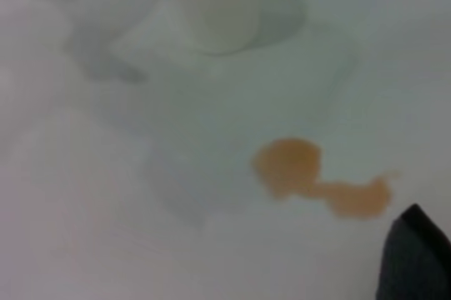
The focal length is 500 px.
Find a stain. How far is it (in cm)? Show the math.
Position in the image: (286, 166)
Endpoints: (253, 158), (391, 198)
Apparent size = sqrt((391 - 253)**2 + (198 - 158)**2) = 144 px
True size ~ 7.9 cm
Depth = focal length * true size / apparent size = 500 * 7.9 / 144 = 27.4 cm
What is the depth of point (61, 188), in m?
0.292
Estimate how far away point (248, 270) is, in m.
0.247
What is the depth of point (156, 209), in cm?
27.5
